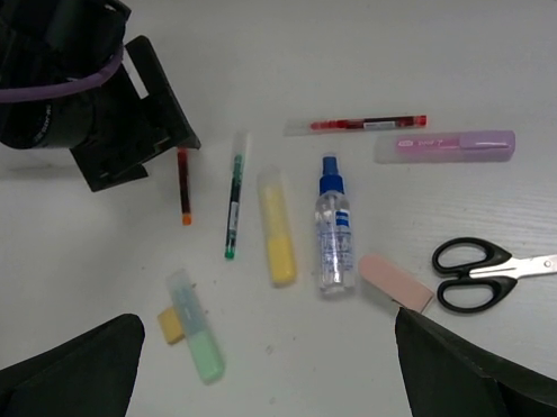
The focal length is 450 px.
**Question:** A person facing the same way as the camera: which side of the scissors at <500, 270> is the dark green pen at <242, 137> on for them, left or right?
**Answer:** Left.

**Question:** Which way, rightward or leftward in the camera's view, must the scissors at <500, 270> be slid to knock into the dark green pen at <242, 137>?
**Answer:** Leftward.

